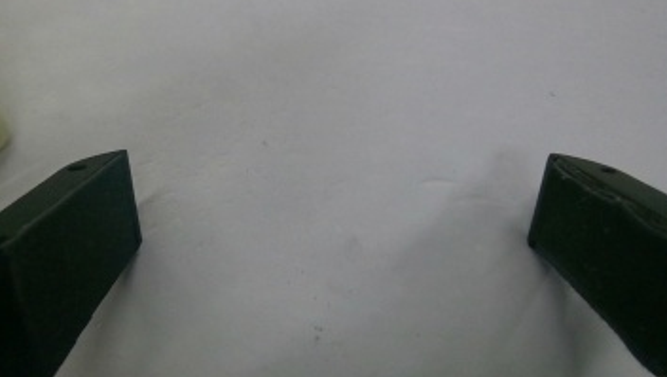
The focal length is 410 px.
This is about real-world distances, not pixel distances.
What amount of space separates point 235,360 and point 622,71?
0.133 meters

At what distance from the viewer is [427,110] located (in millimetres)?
114

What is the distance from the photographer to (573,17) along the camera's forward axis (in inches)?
5.19

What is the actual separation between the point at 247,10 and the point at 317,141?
0.050 metres

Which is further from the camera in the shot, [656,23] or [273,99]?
[656,23]

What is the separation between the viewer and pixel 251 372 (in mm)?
86

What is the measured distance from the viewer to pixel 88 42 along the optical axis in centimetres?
11.6

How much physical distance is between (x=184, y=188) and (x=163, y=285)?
24 mm

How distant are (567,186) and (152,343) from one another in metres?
0.089

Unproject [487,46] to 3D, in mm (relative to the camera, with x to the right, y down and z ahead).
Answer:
(46, -43, 125)

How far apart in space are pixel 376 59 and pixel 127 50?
7.2 centimetres

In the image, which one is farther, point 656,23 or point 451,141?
point 656,23

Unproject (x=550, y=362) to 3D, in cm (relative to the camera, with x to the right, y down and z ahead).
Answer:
(4.6, 3.7, 9.1)

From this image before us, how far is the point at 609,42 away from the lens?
0.423ft

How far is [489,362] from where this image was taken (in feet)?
0.297

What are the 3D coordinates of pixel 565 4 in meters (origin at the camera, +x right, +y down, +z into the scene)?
(0.074, -0.059, 0.134)

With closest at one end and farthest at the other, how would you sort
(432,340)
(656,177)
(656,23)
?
(432,340) → (656,177) → (656,23)

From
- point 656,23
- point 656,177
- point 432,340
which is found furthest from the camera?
point 656,23

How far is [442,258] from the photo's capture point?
0.323ft

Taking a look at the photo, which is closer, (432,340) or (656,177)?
(432,340)

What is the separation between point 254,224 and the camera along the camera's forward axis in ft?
0.324

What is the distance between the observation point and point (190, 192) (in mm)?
101

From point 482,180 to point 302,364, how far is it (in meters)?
0.062
